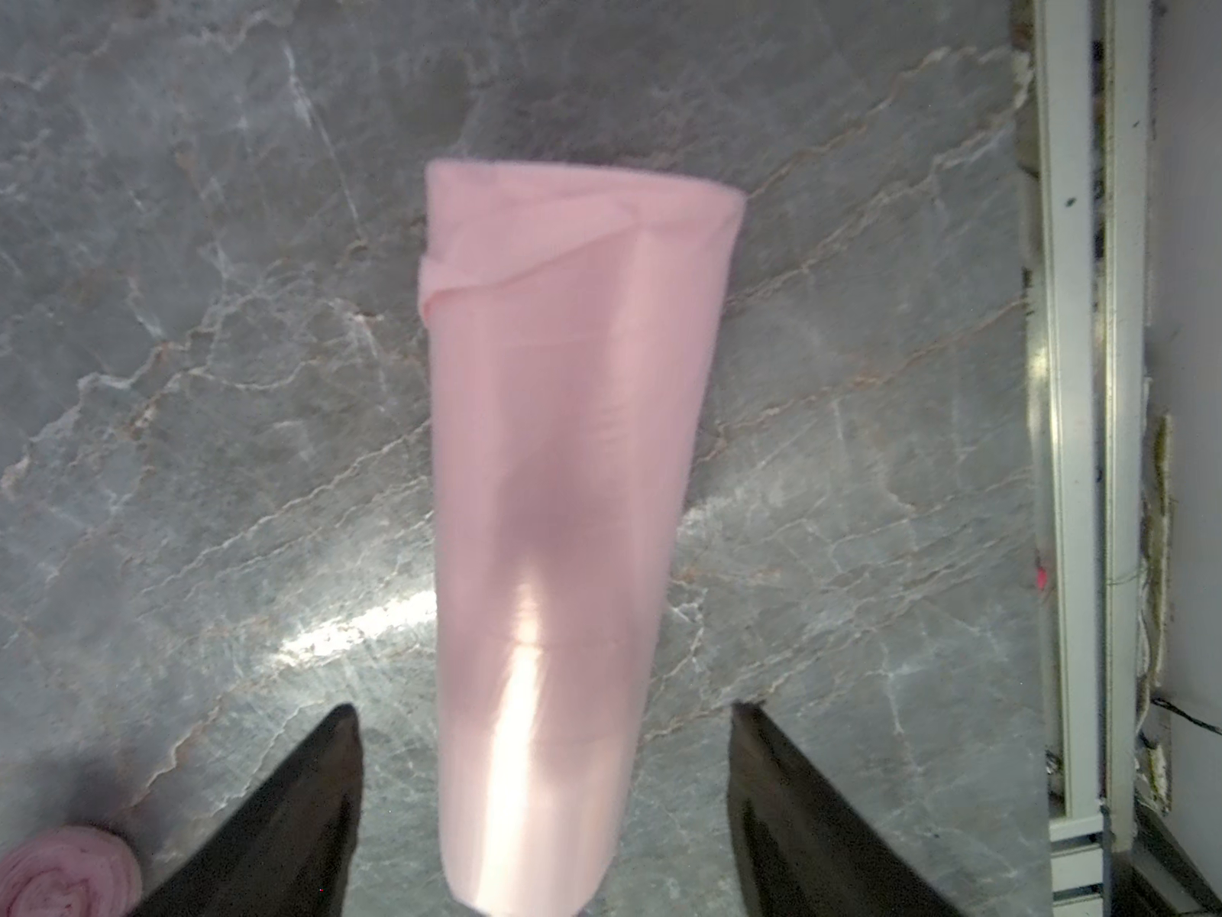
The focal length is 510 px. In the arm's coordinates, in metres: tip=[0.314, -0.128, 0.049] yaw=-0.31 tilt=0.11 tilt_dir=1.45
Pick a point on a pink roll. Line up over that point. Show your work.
Pink roll: at (71, 873)
Spot straight below the gripper: (544, 602)
Gap right in the image ≈ -0.140 m
Gap up in the image ≈ -0.086 m
Image right, in the arm's axes = (cos(yaw), sin(yaw)) = (cos(-0.31), sin(-0.31)) = (0.952, -0.305)
Image up, in the arm's axes = (-sin(yaw), cos(yaw)) = (0.305, 0.952)
Move = gap right × image right + gap up × image up = -0.140 × (0.952, -0.305) + (-0.086) × (0.305, 0.952) = (-0.160, -0.039) m
Target = tip + move = (0.314, -0.128) + (-0.160, -0.039) = (0.154, -0.167) m
Length of the move = √((-0.160)² + (-0.039)²) = 0.165 m
Lined up already (within 0.02 m)? 0.165 ≥ 0.02, so no
